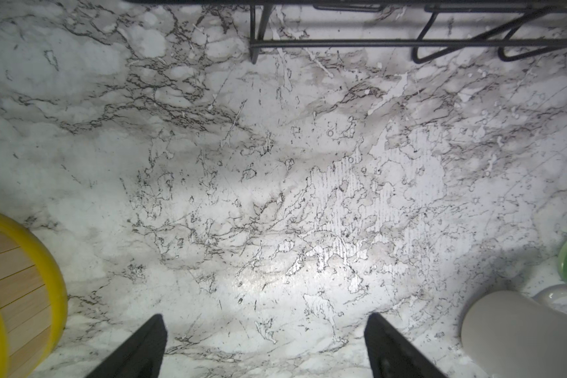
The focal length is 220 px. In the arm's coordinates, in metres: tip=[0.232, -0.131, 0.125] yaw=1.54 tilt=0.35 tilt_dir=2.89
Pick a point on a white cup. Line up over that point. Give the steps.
White cup: at (514, 332)
Going straight down, the gripper lands at: (250, 240)
Gap right in the image ≈ 0.229 m
Gap up in the image ≈ -0.069 m
Image right, in the arm's axes = (cos(yaw), sin(yaw)) = (cos(1.54), sin(1.54)) = (0.031, 1.000)
Image up, in the arm's axes = (-sin(yaw), cos(yaw)) = (-1.000, 0.031)
Move = gap right × image right + gap up × image up = 0.229 × (0.031, 1.000) + (-0.069) × (-1.000, 0.031) = (0.076, 0.227) m
Goal = tip + move = (0.232, -0.131) + (0.076, 0.227) = (0.308, 0.096) m
Length of the move = √(0.076² + 0.227²) = 0.239 m
Lined up to begin with (within 0.02 m)? 0.239 ≥ 0.02, so no
